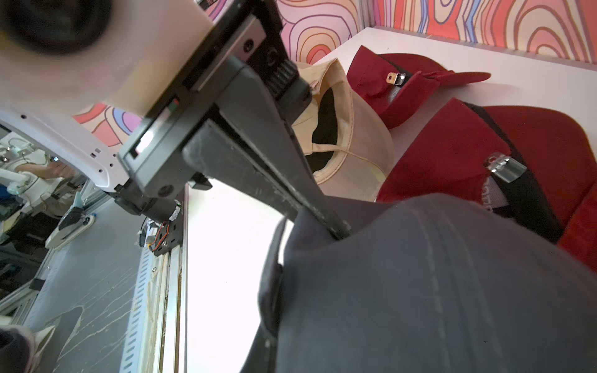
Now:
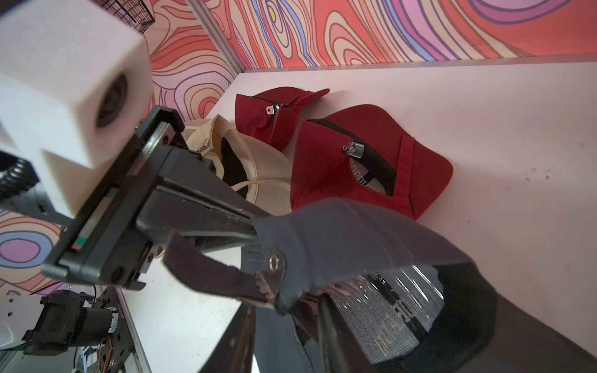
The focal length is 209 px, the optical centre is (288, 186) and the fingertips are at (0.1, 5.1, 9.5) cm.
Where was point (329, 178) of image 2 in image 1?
[441, 190]
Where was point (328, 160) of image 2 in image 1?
[457, 166]
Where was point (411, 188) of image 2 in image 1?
[587, 261]
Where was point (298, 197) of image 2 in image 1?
[392, 191]
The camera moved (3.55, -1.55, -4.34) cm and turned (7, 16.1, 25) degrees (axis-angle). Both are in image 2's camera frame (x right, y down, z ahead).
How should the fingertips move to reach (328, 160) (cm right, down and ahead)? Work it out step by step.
Match in image 1: (457, 166)
Lens distortion: small
Without the rotation = (457, 166) rotated by (-7, -16.1, -25) degrees = (361, 145)
Disparity in x = 361 - 328 = 33 px
Pixels from centre = 361 - 288 = 73 px
Depth = (focal length * move right - pixels from centre * move ahead) / disparity = (209 * 3.55 - 73 * (-4.34)) / 33 = (741.95 - (-316.82)) / 33 = 1058.77 / 33 = 32.1 cm
Right of the camera ~ 6.1 cm
Down from the camera ~ -3.6 cm
Offset = (right, down, depth) - fingertips = (6.1, -3.6, 32.1) - (0.1, 5.1, 9.5) = (6.0, -8.7, 22.6) cm
Would the fingertips close on that exact spot? no
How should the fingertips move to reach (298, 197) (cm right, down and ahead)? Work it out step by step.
Match in image 1: (392, 191)
Lens distortion: small
Without the rotation = (392, 191) rotated by (-7, -16.1, -25) degrees = (326, 186)
Disparity in x = 326 - 298 = 28 px
Pixels from centre = 326 - 288 = 38 px
Depth = (focal length * move right - pixels from centre * move ahead) / disparity = (209 * 3.55 - 38 * (-4.34)) / 28 = (741.95 - (-164.92)) / 28 = 906.87 / 28 = 32.4 cm
Right of the camera = (x - centre x) * depth / focal length = (298 - 288) * 32.4 / 209 = 1.6 cm
Down from the camera = (y - centre y) * depth / focal length = (197 - 186) * 32.4 / 209 = 1.7 cm
Offset = (right, down, depth) - fingertips = (1.6, 1.7, 32.4) - (0.1, 5.1, 9.5) = (1.5, -3.4, 22.9) cm
Would the fingertips close on that exact spot? no
